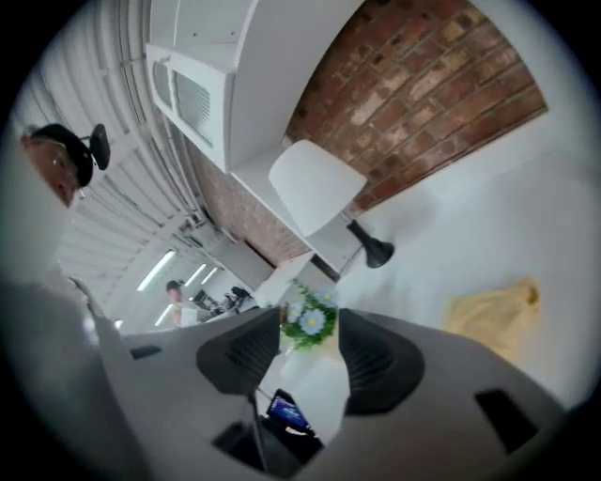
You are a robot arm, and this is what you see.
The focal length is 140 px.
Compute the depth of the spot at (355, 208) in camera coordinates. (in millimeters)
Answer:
621
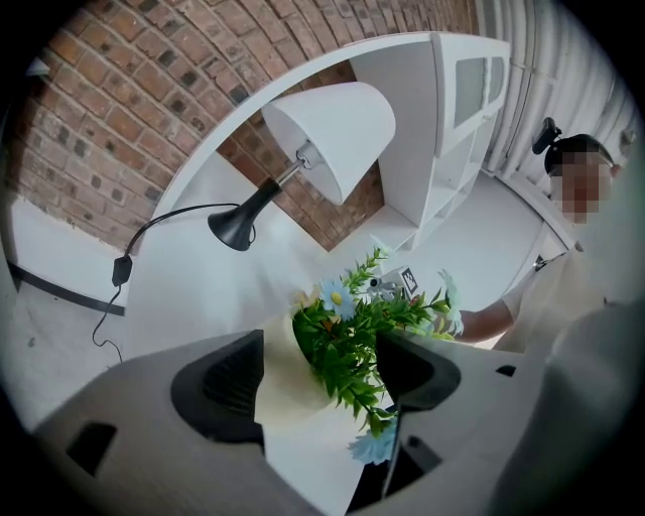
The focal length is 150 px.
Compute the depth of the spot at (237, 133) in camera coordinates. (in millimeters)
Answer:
311
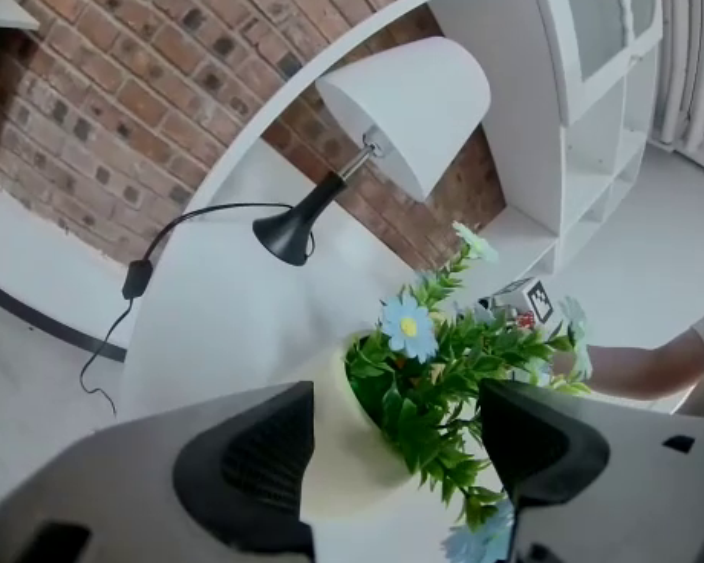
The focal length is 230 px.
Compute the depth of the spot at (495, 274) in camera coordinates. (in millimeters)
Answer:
637
